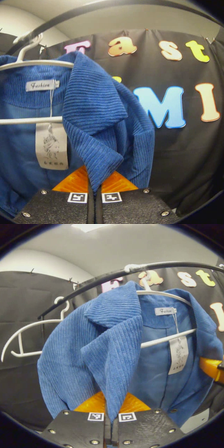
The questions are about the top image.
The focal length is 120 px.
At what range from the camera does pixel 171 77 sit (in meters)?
0.691

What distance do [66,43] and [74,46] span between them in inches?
5.84

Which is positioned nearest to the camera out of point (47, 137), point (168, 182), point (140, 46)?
point (47, 137)

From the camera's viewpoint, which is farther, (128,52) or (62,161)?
(128,52)

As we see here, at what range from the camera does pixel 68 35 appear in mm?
2120

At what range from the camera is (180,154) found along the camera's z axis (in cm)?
63.4

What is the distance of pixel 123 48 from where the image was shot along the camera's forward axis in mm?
792

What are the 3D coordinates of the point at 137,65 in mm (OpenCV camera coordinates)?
(200, -389, 754)

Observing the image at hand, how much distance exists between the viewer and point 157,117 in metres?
0.693

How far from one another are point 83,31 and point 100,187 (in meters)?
3.089

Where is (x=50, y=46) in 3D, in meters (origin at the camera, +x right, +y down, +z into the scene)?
(-0.675, -0.878, 0.959)

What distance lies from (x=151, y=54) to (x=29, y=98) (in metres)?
0.892

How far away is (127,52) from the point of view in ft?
2.565

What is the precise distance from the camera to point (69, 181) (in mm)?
84

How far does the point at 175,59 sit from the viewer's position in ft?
2.269

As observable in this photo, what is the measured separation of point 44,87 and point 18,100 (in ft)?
0.177

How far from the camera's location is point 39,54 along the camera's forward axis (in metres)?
0.973

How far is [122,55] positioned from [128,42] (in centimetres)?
17.7

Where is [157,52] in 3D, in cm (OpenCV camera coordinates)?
(38.5, -53.3, 73.1)

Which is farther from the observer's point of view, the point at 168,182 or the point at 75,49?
the point at 75,49

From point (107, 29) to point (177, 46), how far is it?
2.087 m

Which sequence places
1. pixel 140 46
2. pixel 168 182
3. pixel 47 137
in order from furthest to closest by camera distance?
pixel 140 46, pixel 168 182, pixel 47 137

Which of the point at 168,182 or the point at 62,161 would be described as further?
the point at 168,182
